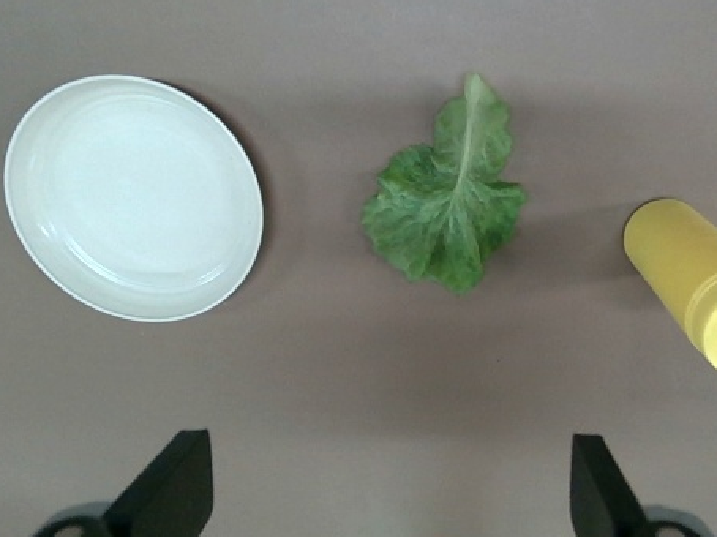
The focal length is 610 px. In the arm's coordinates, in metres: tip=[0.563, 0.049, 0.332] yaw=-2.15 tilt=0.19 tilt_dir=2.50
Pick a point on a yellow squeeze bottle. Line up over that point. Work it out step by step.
Yellow squeeze bottle: pixel (711, 280)
Going straight down, the gripper lands at: (424, 177)
Gap right in the image ≈ 0.170 m
Gap up in the image ≈ -0.032 m
Image right, in the arm's axes = (cos(yaw), sin(yaw)) = (cos(-2.15), sin(-2.15)) = (-0.547, -0.837)
Image up, in the arm's axes = (-sin(yaw), cos(yaw)) = (0.837, -0.547)
Move = gap right * image right + gap up * image up = 0.170 * (-0.547, -0.837) + (-0.032) * (0.837, -0.547) = (-0.120, -0.125) m
Goal = tip + move = (0.563, 0.049) + (-0.120, -0.125) = (0.443, -0.076) m
Length of the move = sqrt((-0.120)^2 + (-0.125)^2) = 0.173 m
Lined up before moving (within 0.02 m)? 0.173 >= 0.02, so no
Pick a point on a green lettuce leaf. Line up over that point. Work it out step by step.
Green lettuce leaf: pixel (446, 206)
Going straight down, the gripper lands at: (424, 177)
Gap right in the image ≈ 0.017 m
Gap up in the image ≈ -0.020 m
Image right, in the arm's axes = (cos(yaw), sin(yaw)) = (cos(-2.15), sin(-2.15)) = (-0.547, -0.837)
Image up, in the arm's axes = (-sin(yaw), cos(yaw)) = (0.837, -0.547)
Move = gap right * image right + gap up * image up = 0.017 * (-0.547, -0.837) + (-0.020) * (0.837, -0.547) = (-0.026, -0.003) m
Goal = tip + move = (0.563, 0.049) + (-0.026, -0.003) = (0.537, 0.046) m
Length of the move = sqrt((-0.026)^2 + (-0.003)^2) = 0.026 m
Lined up before moving (within 0.02 m)? 0.026 >= 0.02, so no
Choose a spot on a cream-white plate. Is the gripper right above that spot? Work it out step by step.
Cream-white plate: pixel (135, 198)
Going straight down, the gripper lands at: (424, 177)
Gap right in the image ≈ -0.233 m
Gap up in the image ≈ -0.015 m
Image right, in the arm's axes = (cos(yaw), sin(yaw)) = (cos(-2.15), sin(-2.15)) = (-0.547, -0.837)
Image up, in the arm's axes = (-sin(yaw), cos(yaw)) = (0.837, -0.547)
Move = gap right * image right + gap up * image up = -0.233 * (-0.547, -0.837) + (-0.015) * (0.837, -0.547) = (0.115, 0.203) m
Goal = tip + move = (0.563, 0.049) + (0.115, 0.203) = (0.678, 0.252) m
Length of the move = sqrt(0.115^2 + 0.203^2) = 0.233 m
Lined up (within 0.02 m)? 0.233 >= 0.02, so no
